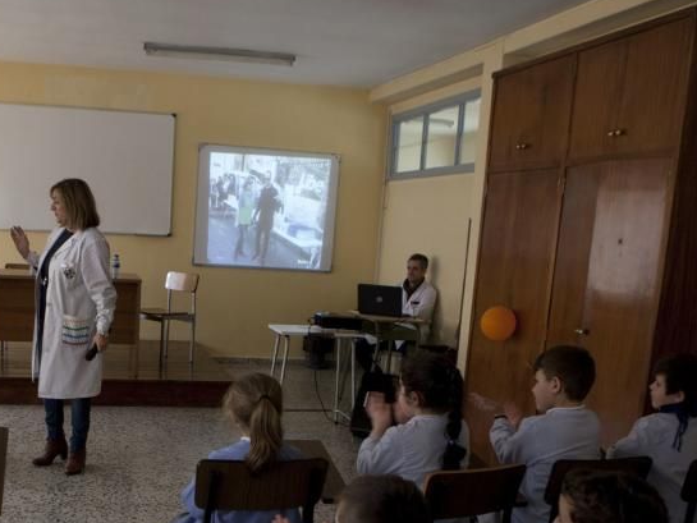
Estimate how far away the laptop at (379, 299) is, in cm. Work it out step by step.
Edge pixels: (356, 299), (403, 299)
Real span ≈ 37.6 cm
Span in pixels = 403 - 356 = 47 px
Focal length ≈ 790 px
Distance = focal length * real span / span in pixels = 790 * 37.6 / 47 = 632.0 cm
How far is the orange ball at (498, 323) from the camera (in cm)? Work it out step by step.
Edge pixels: (478, 323), (517, 323)
Real span ≈ 22.6 cm
Span in pixels = 517 - 478 = 39 px
Distance = focal length * real span / span in pixels = 790 * 22.6 / 39 = 457.8 cm
